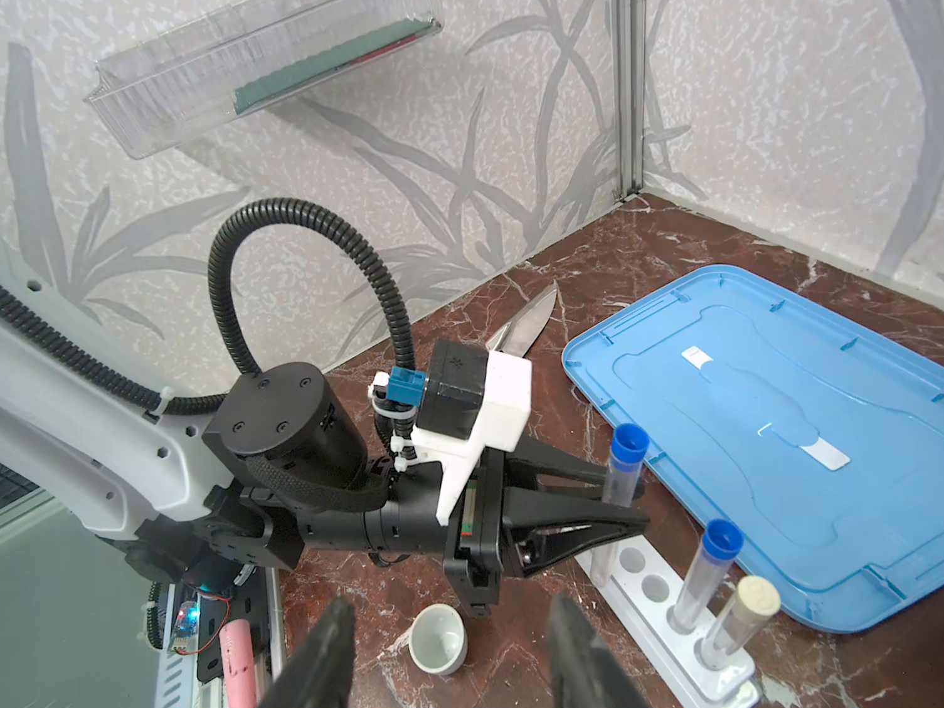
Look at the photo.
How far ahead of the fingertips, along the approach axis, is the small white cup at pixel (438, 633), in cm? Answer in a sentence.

The axial distance from the jaws to the small white cup at pixel (438, 633) is 15.7 centimetres.

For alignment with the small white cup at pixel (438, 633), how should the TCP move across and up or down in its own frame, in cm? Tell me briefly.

You'd move 0.3 centimetres to the left and 24.3 centimetres down.

